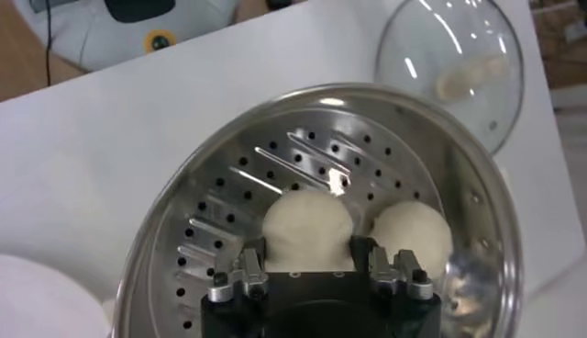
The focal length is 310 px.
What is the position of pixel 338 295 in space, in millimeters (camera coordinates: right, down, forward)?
(20, 59, 147)

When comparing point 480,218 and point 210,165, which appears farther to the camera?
point 480,218

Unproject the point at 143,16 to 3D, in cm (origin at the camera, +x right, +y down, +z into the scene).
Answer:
(-40.7, -41.4, 79.9)

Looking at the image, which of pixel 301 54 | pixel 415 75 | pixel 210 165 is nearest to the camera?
pixel 210 165

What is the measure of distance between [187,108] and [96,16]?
25.91 inches

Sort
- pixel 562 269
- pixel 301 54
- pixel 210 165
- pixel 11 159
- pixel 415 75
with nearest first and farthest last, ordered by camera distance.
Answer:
1. pixel 210 165
2. pixel 11 159
3. pixel 301 54
4. pixel 415 75
5. pixel 562 269

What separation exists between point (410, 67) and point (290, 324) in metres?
0.434

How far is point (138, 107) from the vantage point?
0.351 metres

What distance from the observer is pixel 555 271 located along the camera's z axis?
0.531m

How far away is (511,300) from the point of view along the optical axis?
0.253 m

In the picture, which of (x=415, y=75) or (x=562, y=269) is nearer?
(x=415, y=75)

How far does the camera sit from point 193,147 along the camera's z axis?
37.2 centimetres

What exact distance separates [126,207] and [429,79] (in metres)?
0.457

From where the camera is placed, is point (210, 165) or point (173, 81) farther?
point (173, 81)

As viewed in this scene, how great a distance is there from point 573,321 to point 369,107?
0.531m

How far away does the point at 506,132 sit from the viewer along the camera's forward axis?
51.9 cm

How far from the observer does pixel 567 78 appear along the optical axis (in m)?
1.295

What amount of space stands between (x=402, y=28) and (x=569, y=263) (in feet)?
1.672

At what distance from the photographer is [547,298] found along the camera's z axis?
52.6 centimetres

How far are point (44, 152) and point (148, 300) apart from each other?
22.2cm

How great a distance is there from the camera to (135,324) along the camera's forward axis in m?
0.209

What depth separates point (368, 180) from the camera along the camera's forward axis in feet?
0.929

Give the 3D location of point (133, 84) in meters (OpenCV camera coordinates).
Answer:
(-0.189, -0.102, 0.349)
